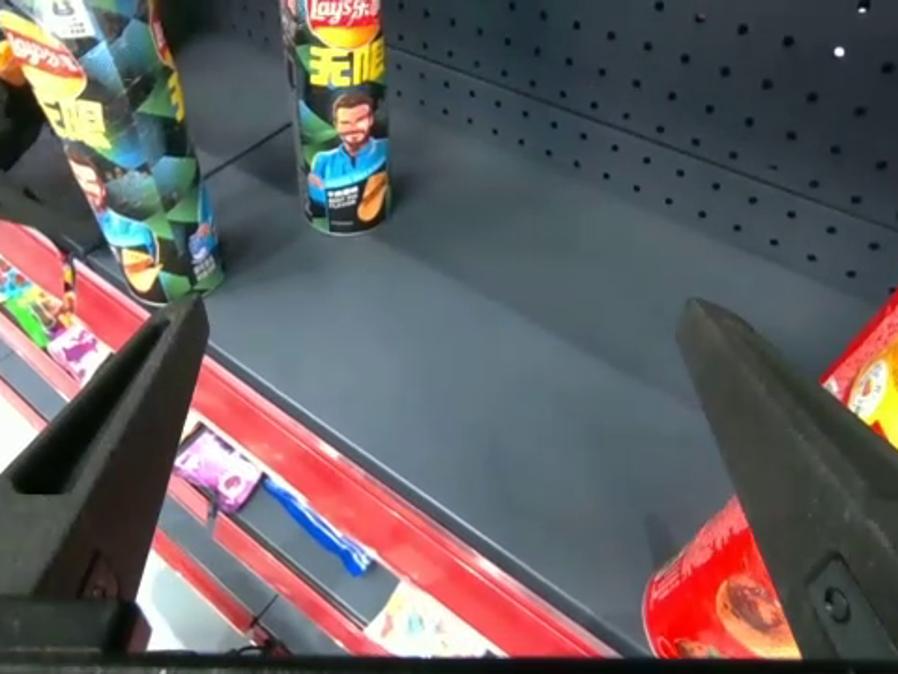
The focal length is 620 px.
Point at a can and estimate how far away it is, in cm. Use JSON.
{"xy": [333, 40], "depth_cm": 32.8}
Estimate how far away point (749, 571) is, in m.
0.20
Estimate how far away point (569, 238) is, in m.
0.44
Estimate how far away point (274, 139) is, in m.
0.53
